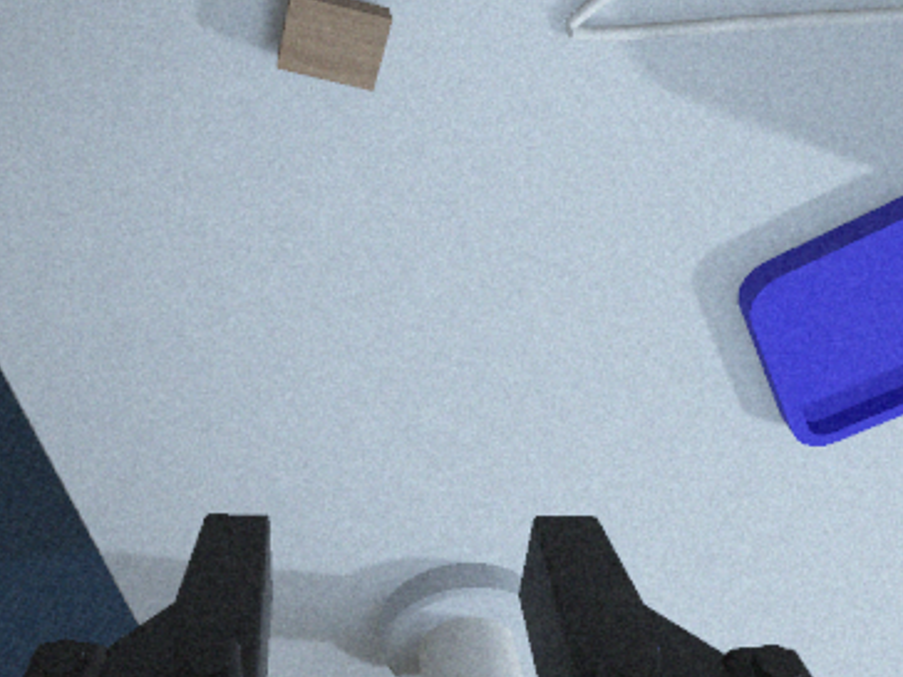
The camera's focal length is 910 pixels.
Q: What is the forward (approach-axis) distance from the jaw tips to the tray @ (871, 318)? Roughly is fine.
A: Approx. 25 cm.
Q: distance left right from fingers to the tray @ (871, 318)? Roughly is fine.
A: It's 22 cm right.
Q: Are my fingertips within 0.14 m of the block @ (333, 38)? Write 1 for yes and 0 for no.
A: 0
